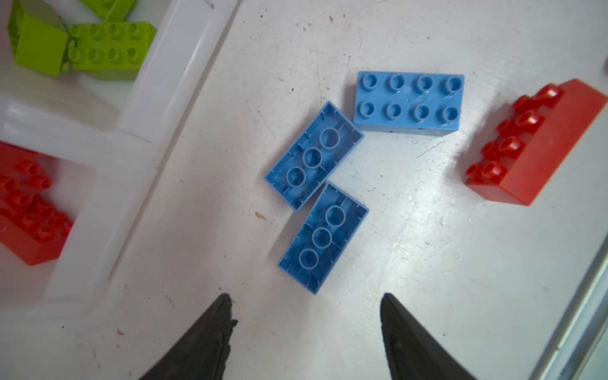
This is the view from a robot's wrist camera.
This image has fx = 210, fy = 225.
> On a mirror-reversed display of this view, which side of the red rectangular plastic brick at (554,116) would the lime green lego at (108,48) show up on, right or left?
Right
> Measuring x from the photo's centre, increasing to the left, is the red rectangular plastic brick at (554,116)'s horizontal error positive or negative?
Negative
